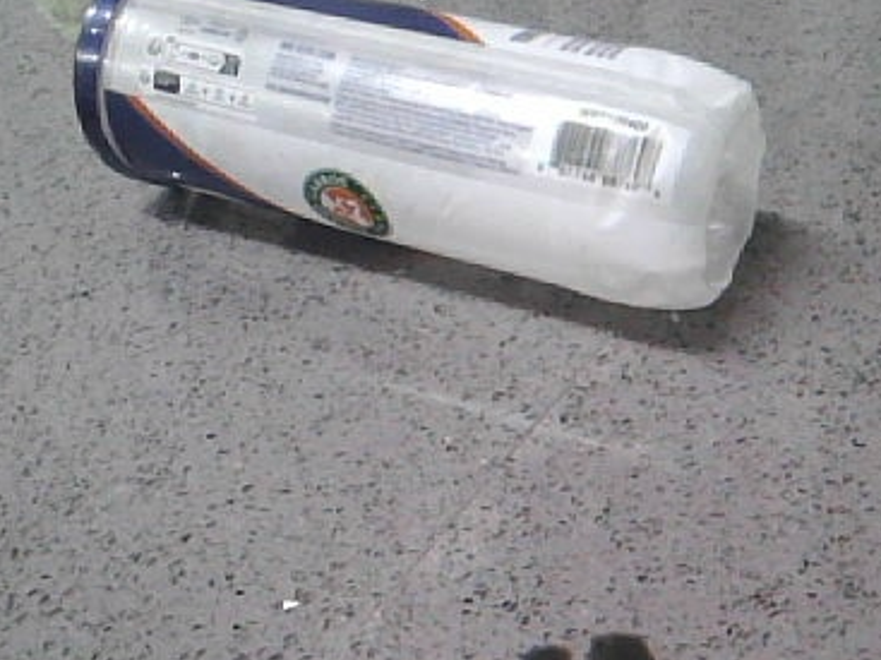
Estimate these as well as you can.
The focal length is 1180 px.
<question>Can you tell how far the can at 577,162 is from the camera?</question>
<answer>Roughly 330 millimetres.</answer>
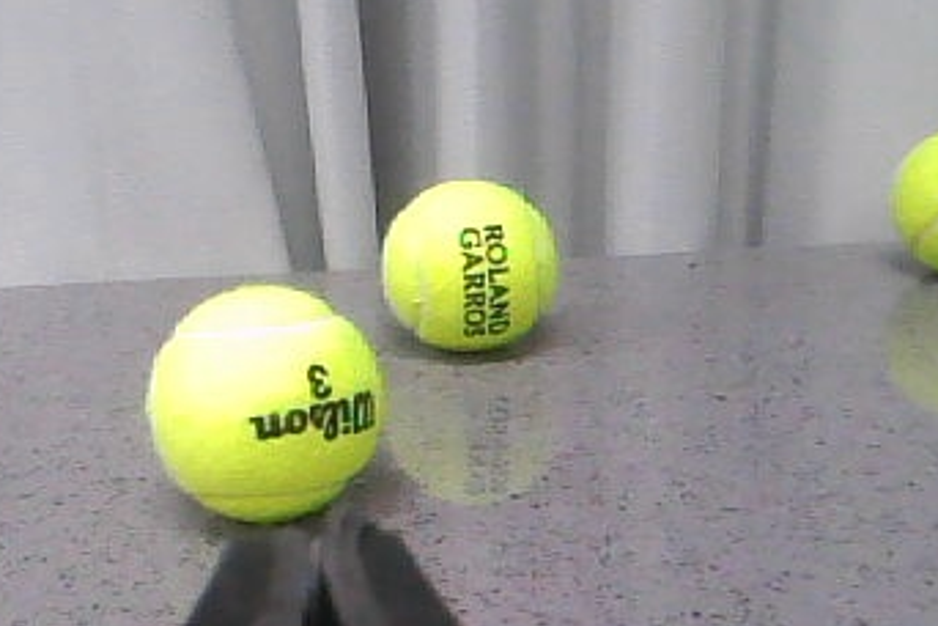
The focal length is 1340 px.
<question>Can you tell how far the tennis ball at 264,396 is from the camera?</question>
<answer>Roughly 366 millimetres.</answer>
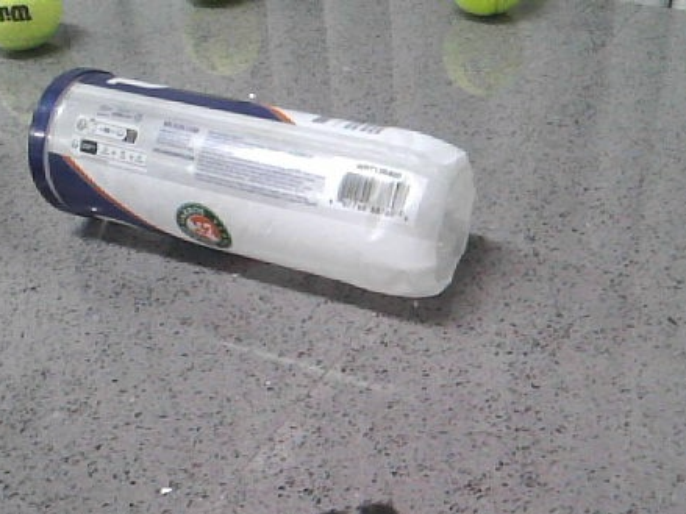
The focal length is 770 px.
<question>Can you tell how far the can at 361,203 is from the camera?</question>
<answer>Roughly 330 millimetres.</answer>
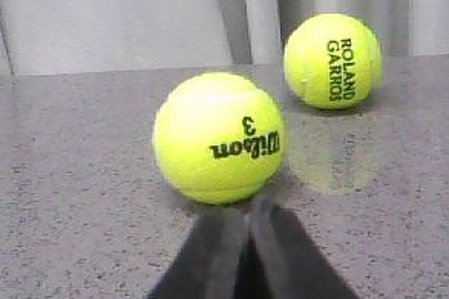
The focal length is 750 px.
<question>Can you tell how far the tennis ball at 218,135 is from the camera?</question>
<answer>Roughly 366 millimetres.</answer>
